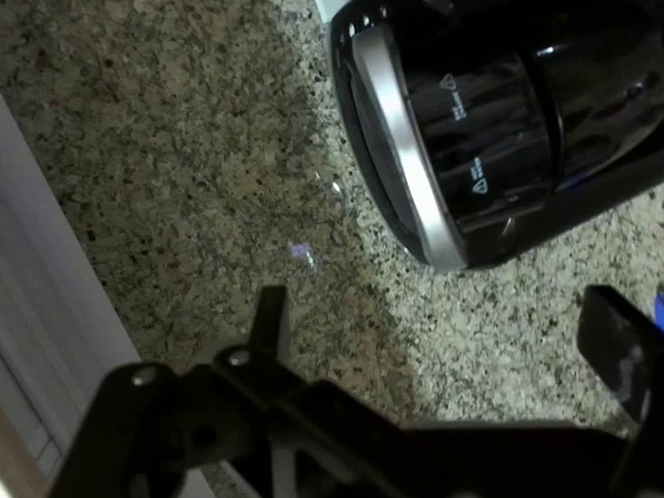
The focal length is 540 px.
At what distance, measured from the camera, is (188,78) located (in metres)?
0.534

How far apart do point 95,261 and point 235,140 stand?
187mm

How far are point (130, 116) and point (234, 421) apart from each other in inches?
18.92

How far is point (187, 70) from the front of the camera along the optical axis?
532 mm

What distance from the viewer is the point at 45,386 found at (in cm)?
44.0

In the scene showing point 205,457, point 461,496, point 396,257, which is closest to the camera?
point 461,496

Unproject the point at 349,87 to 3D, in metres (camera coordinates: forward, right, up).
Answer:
(0.374, 0.012, 0.112)

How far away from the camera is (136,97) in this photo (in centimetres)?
52.7

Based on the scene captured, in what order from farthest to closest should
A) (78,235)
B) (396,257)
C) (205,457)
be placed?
(396,257)
(78,235)
(205,457)

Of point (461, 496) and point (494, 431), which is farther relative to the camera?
point (494, 431)

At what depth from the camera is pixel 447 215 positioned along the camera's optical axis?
0.762ft

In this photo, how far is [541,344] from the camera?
66.6 cm

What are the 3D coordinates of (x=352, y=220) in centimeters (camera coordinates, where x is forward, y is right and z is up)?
(59.2, 2.3, 3.1)

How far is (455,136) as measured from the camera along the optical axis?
0.234m

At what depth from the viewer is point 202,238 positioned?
563 mm

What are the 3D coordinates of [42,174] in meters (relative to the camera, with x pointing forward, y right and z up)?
(0.520, -0.278, 0.071)

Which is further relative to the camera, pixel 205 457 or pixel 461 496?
pixel 205 457

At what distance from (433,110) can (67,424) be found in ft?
1.295

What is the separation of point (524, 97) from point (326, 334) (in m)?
0.416

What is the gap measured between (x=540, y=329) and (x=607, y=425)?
180 millimetres

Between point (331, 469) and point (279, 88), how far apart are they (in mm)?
513

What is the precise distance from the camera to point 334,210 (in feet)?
1.923

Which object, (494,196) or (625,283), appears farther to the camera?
(625,283)
